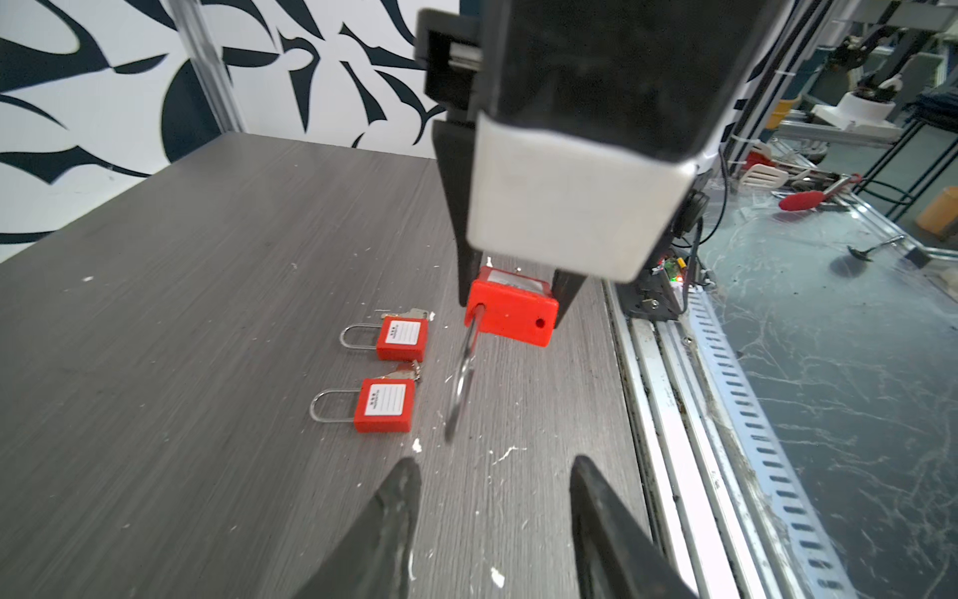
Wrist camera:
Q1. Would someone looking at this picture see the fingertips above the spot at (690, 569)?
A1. yes

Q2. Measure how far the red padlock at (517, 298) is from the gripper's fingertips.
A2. 66 mm

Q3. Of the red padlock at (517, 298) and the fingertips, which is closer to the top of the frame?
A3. the red padlock at (517, 298)

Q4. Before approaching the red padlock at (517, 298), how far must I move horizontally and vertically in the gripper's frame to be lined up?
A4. 12 mm right, then 21 mm up

